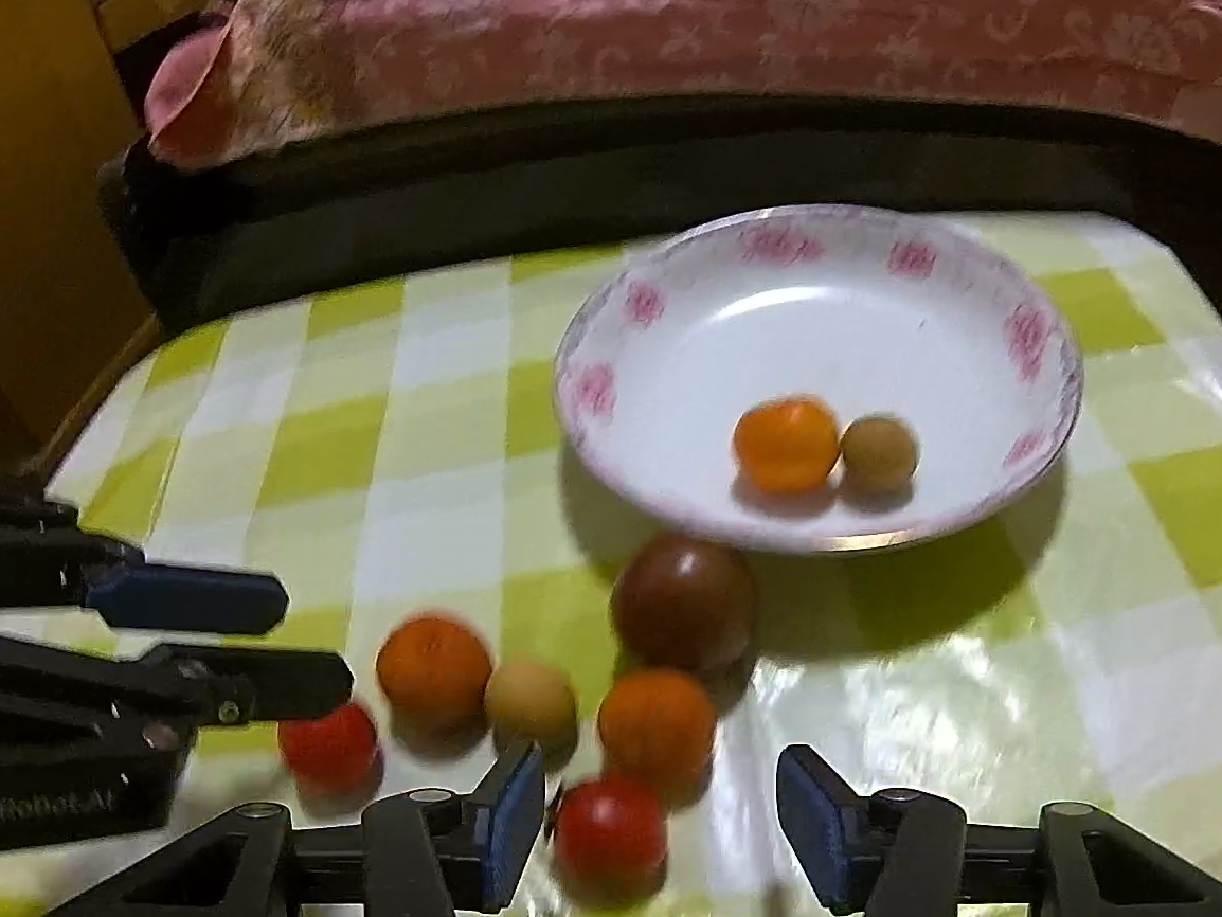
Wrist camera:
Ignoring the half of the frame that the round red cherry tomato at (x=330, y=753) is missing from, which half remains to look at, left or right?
left
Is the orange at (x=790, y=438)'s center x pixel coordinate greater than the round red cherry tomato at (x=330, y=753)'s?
yes
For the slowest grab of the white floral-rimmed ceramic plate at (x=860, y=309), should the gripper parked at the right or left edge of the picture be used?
left
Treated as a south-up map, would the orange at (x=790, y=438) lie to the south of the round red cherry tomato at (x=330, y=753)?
yes
